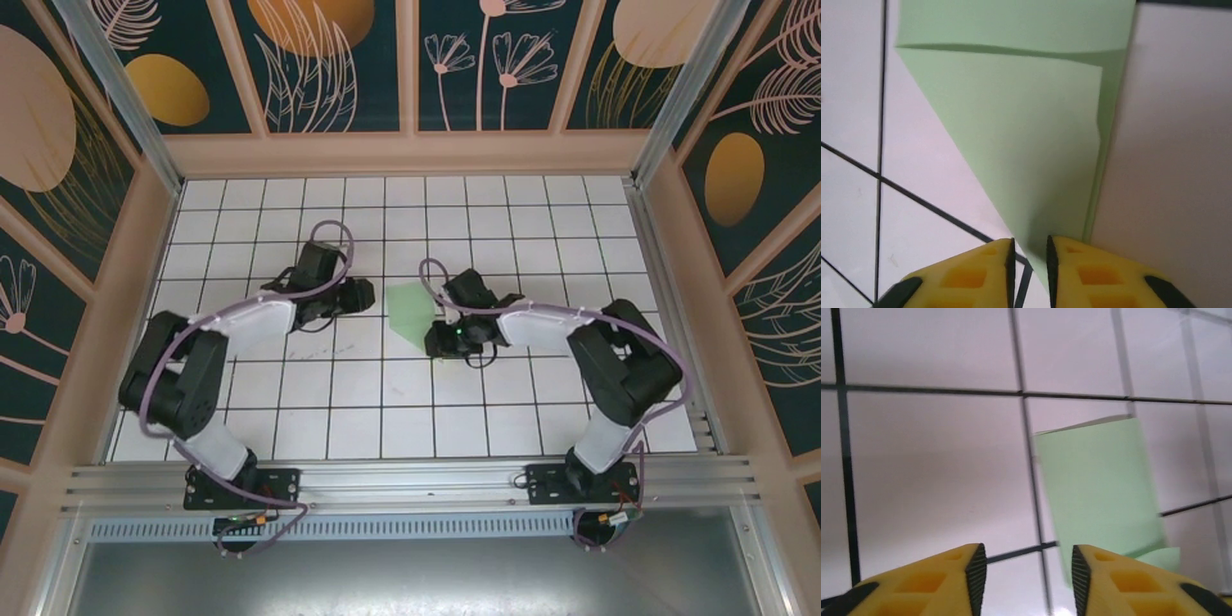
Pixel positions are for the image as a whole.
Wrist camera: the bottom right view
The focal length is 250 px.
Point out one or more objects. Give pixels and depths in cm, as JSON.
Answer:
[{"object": "paper", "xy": [1097, 494], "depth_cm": 18.6}]

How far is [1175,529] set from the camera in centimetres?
21.9

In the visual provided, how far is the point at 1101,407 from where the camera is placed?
198mm

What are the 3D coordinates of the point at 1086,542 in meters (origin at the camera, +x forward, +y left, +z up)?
(0.177, -0.042, -0.055)

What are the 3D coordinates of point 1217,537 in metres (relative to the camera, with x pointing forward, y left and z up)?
(0.244, -0.187, -0.072)

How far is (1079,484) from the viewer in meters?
0.180

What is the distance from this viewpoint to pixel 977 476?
149mm

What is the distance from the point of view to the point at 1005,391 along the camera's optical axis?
0.536 feet

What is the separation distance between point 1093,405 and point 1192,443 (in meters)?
0.124

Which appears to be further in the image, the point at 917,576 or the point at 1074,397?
the point at 1074,397

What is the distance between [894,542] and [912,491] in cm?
2.7

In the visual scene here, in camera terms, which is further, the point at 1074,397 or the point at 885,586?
the point at 1074,397

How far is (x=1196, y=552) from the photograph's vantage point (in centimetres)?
22.8

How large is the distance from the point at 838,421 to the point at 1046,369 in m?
0.129

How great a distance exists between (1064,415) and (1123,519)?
0.091 m

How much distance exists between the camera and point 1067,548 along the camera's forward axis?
170 millimetres

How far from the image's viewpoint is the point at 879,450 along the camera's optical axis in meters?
0.129
